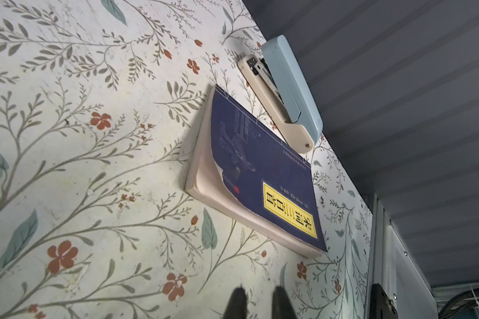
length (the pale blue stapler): 13.5 centimetres
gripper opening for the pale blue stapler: 6.3 centimetres
